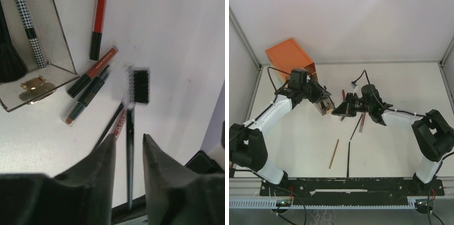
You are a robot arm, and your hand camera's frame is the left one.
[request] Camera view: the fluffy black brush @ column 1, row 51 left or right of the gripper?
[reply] Left
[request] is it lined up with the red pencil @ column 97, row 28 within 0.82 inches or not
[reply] No
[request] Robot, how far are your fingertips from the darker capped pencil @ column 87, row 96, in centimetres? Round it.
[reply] Approximately 17 centimetres
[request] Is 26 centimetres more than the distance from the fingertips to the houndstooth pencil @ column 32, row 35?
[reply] Yes
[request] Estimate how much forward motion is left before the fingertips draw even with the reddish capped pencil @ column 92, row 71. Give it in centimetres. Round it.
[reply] Approximately 15 centimetres
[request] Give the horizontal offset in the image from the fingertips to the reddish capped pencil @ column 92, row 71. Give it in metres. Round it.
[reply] Left by 0.05 metres
